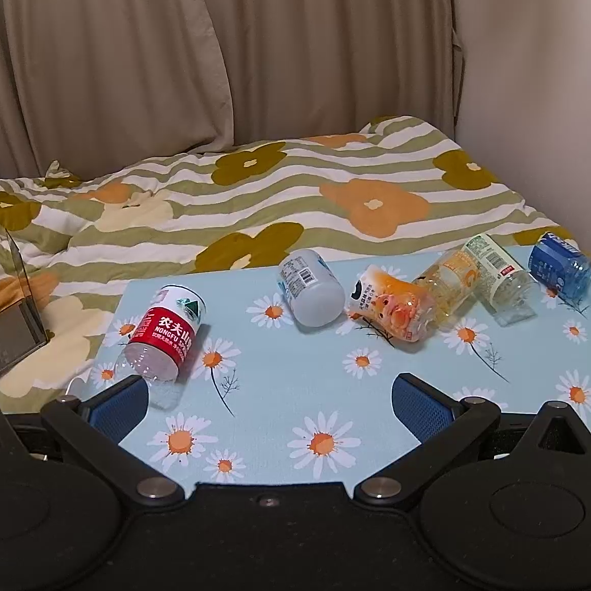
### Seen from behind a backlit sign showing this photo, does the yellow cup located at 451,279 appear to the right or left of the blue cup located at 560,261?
right

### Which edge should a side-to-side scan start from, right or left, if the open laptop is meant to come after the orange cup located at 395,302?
right

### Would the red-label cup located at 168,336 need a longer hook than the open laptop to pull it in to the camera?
no

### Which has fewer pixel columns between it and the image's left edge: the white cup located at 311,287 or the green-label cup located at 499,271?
the white cup

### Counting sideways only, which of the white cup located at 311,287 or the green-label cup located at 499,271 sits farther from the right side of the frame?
the white cup

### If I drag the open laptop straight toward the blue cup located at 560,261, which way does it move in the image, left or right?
right

